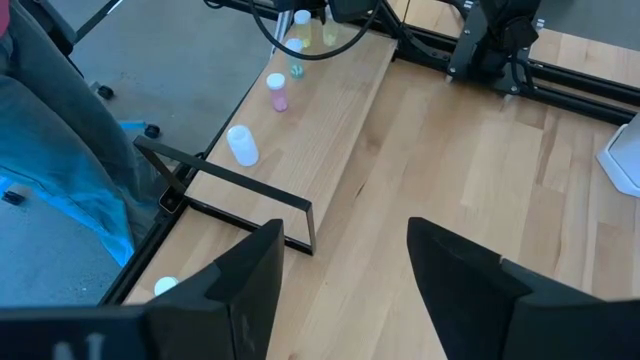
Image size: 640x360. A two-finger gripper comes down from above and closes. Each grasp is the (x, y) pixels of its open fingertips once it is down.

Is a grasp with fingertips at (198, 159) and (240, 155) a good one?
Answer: No

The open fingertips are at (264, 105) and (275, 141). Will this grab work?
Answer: No

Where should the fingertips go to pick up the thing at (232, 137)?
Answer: [[225, 153], [261, 139]]

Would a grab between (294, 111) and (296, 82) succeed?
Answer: No

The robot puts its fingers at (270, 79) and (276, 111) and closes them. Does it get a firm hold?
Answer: Yes

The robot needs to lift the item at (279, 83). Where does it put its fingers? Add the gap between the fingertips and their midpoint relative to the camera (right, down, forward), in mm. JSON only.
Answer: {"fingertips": [[262, 96], [292, 91]], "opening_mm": 46, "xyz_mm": [-63, -127, 491]}

